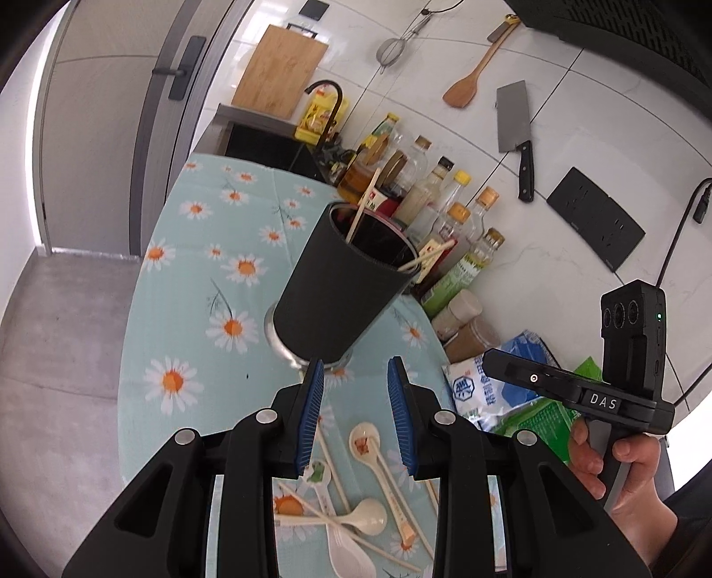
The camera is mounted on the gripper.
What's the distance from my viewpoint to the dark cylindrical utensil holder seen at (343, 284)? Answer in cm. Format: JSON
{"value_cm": 23.5}
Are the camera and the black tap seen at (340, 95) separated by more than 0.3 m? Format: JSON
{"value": true}
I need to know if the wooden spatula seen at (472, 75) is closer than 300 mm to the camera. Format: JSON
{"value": false}
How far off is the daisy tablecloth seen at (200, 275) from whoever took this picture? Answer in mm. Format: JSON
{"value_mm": 316}
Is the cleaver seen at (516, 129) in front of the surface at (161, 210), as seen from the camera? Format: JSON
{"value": true}
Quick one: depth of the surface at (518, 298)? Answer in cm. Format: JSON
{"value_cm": 42.4}
